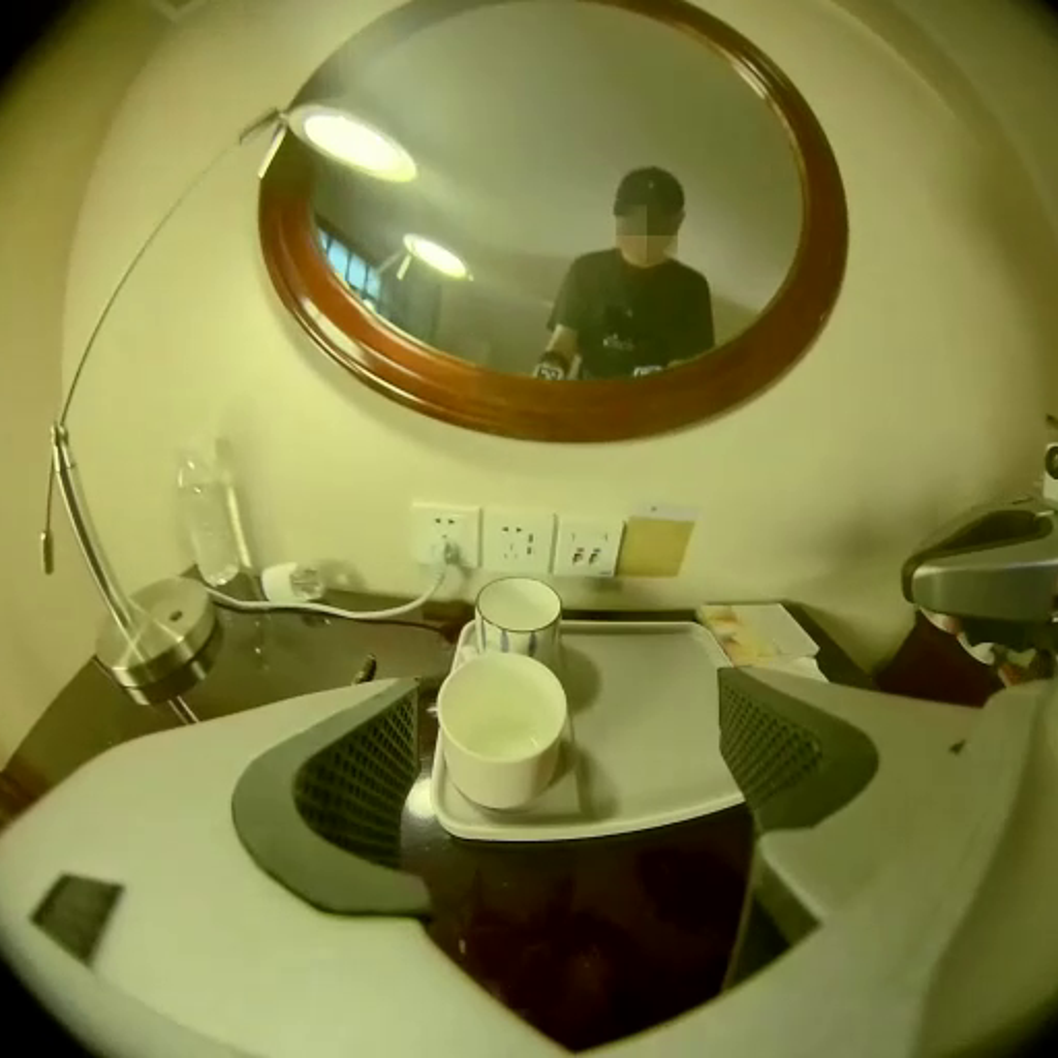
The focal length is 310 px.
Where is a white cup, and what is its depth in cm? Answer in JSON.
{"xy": [517, 612], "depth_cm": 26.0}
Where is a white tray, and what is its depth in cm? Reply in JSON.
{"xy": [641, 755], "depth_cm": 24.2}
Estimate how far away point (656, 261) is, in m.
0.289
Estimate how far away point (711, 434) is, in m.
0.388
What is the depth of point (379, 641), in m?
0.330
